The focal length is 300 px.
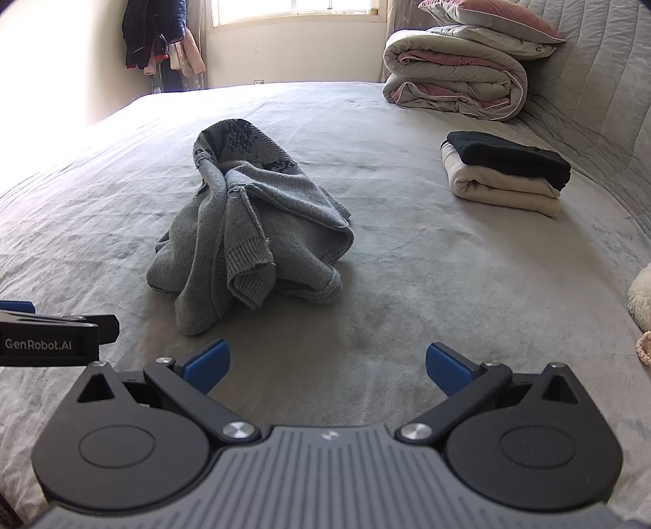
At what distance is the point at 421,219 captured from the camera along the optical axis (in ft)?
1.171

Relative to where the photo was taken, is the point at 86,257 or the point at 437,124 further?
the point at 437,124

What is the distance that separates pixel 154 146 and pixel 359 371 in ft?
2.396

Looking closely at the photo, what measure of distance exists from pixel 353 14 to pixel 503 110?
173.6 centimetres

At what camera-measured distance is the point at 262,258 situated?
20.3cm

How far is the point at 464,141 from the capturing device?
0.387 meters

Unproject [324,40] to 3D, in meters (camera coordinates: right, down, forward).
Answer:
(-0.026, -1.777, 1.842)

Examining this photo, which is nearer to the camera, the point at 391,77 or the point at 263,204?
the point at 263,204

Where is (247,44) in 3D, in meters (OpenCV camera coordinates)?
(-0.653, -1.837, 1.891)

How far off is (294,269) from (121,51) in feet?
8.854

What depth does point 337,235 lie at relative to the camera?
0.285 m

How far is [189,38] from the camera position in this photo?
1.676 m

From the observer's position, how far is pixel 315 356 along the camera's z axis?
219 millimetres

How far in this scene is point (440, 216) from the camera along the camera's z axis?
0.363 meters

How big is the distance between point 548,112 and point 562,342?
874 mm

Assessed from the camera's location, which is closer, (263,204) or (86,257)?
(263,204)

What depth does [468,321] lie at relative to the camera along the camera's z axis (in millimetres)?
241

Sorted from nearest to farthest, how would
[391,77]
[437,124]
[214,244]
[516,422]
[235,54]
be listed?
[516,422] → [214,244] → [437,124] → [391,77] → [235,54]

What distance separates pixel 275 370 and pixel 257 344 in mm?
28

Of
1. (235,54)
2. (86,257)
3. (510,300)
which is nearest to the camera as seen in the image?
(510,300)

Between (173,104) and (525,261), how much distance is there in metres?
1.388

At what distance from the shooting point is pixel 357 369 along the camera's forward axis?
21.0 centimetres

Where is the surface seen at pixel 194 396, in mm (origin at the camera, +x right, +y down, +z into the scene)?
(-35, 33, 69)
